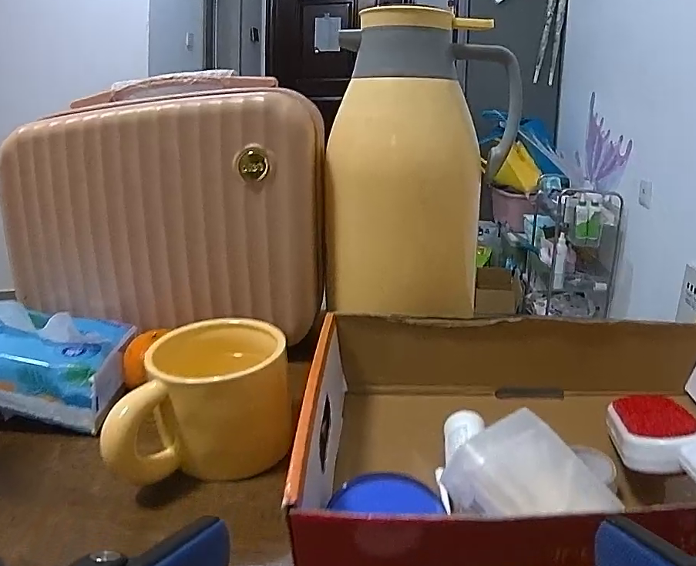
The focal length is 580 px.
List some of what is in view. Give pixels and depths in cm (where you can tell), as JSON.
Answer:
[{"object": "yellow mug", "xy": [220, 398], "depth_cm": 33.5}, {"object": "pink case", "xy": [163, 213], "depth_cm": 47.1}, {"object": "clear plastic container", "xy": [525, 463]}, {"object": "white bottle", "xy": [463, 429]}, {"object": "red-and-white lint brush", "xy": [656, 436], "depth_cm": 28.5}, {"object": "open cardboard box", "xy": [311, 421], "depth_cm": 29.9}]

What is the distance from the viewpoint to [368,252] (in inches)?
19.06

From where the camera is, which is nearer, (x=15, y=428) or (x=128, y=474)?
(x=128, y=474)

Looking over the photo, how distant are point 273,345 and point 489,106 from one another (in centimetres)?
276.7

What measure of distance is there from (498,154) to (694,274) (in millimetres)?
1193

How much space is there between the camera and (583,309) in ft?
6.851

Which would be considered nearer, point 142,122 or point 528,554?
point 528,554

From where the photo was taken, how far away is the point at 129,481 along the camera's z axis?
328mm

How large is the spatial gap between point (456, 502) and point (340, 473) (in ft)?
0.315

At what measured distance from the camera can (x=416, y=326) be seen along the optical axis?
437mm

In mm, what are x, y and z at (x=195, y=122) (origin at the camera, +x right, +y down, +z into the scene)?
(-125, -133, 447)

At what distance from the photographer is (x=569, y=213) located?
1.923 meters

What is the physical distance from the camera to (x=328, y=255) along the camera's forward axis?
509 mm

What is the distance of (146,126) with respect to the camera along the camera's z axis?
1.472 ft

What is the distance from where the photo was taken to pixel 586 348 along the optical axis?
17.10 inches

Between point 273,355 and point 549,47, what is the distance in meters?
2.906

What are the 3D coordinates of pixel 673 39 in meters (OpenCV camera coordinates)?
(0.974, -0.813, 1.490)

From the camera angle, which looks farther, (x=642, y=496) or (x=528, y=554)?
(x=642, y=496)
